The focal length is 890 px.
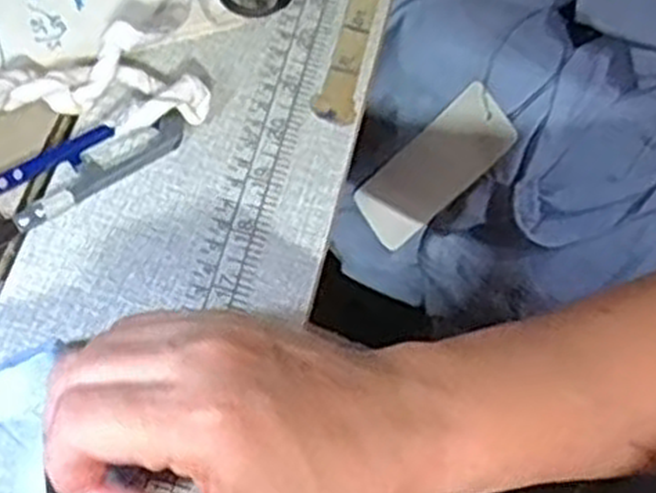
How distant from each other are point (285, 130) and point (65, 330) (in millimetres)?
124

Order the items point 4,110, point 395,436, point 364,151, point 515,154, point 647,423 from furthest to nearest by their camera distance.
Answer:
1. point 364,151
2. point 515,154
3. point 4,110
4. point 647,423
5. point 395,436

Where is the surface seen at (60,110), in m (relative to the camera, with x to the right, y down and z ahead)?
(-0.110, -0.056, 0.355)

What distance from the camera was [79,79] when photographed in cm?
35.2

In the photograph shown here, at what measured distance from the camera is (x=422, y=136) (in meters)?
0.585

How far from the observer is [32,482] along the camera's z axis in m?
0.248

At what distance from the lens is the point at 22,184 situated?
1.106 ft

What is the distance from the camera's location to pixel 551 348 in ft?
1.014

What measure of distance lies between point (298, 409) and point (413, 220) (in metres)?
0.357

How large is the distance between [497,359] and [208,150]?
0.142 metres

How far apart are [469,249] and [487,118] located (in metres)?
0.085

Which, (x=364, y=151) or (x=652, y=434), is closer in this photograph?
(x=652, y=434)

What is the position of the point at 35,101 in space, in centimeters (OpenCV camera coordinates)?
(-11.9, -5.9, 34.9)

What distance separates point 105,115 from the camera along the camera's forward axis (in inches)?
14.35

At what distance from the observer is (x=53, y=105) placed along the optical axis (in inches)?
13.94

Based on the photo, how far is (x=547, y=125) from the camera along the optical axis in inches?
21.44

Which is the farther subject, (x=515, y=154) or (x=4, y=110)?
(x=515, y=154)

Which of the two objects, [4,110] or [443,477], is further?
[4,110]

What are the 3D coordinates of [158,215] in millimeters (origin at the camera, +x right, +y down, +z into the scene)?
(-67, -12, 345)

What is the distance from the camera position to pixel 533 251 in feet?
1.855

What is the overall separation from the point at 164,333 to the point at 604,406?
0.476 feet

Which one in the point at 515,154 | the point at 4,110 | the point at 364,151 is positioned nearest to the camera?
the point at 4,110

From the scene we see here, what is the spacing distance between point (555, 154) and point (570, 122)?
20 millimetres
